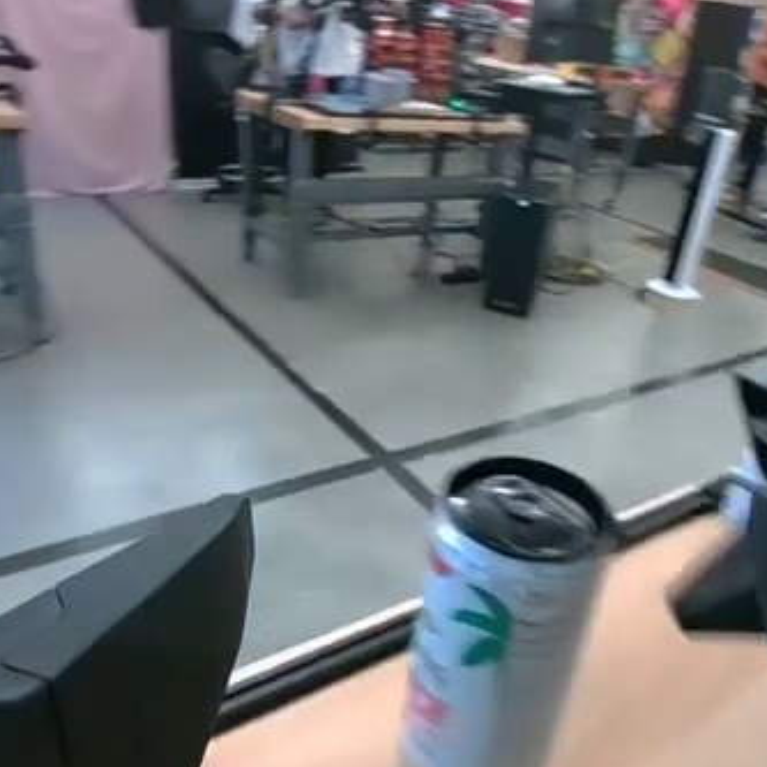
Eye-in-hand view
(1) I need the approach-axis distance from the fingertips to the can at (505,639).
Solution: 9.2 centimetres
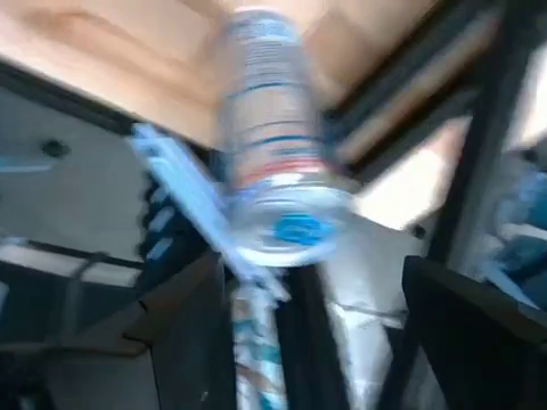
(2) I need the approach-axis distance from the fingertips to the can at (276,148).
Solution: 5.3 centimetres
